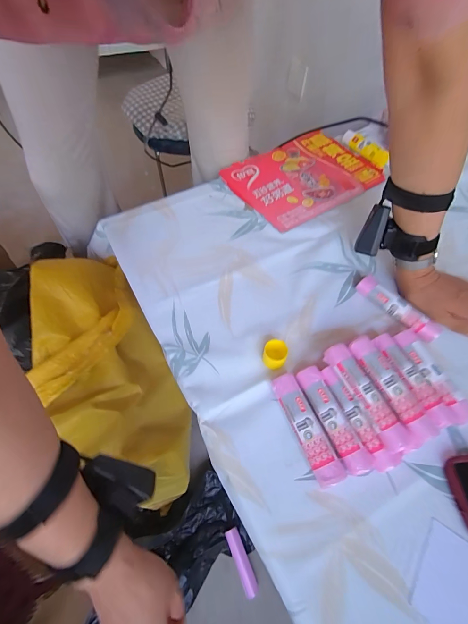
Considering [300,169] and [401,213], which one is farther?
[300,169]

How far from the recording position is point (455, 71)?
25.8 cm

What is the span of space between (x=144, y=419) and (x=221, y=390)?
0.474 feet

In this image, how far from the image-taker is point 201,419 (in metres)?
0.341

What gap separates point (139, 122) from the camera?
2.358 ft

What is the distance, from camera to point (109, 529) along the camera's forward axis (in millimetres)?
247

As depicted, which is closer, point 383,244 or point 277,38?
point 383,244

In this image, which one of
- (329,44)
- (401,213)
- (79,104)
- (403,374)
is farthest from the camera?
(329,44)

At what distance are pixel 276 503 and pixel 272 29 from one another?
134.5 cm

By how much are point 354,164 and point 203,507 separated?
81.2 cm

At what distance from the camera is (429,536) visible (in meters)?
0.286

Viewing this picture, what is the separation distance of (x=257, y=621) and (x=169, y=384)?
541 millimetres

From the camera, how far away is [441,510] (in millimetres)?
297

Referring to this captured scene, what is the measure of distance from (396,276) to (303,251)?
14.4 cm

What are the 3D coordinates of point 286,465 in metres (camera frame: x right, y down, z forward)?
(0.057, 0.166, 0.317)

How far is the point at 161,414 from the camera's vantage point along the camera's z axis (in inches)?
17.38

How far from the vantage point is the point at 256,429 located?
1.097ft

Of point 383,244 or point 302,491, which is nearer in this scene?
point 302,491

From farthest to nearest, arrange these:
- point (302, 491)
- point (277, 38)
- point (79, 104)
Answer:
point (277, 38) > point (79, 104) > point (302, 491)

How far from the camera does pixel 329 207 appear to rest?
1.749ft

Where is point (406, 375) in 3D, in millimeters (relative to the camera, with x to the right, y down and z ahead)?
(205, 75, 346)

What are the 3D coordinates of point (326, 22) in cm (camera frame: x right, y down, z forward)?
(28.0, -88.0, 88.8)

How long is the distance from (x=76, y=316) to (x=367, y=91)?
0.984 metres
